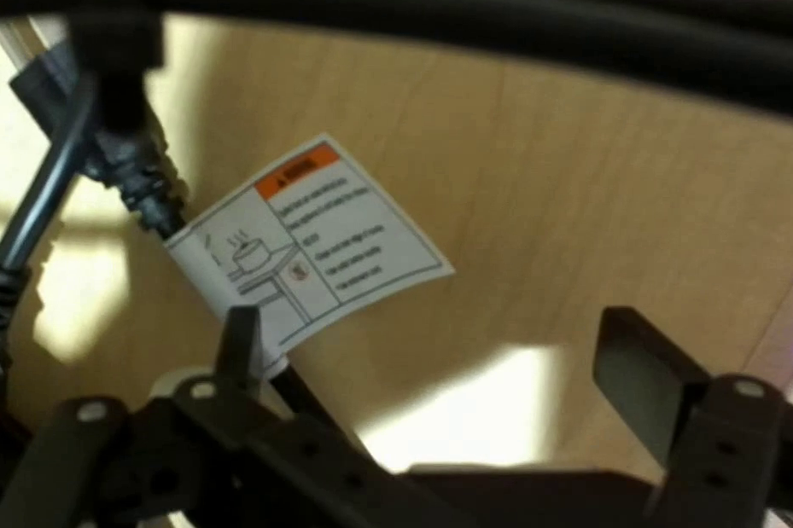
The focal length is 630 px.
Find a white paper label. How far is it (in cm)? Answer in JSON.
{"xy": [313, 244], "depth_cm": 15.8}
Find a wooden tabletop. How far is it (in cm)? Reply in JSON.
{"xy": [517, 200], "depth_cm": 16.8}
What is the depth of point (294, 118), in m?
0.164
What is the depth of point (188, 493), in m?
0.116
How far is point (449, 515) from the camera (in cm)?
7.6
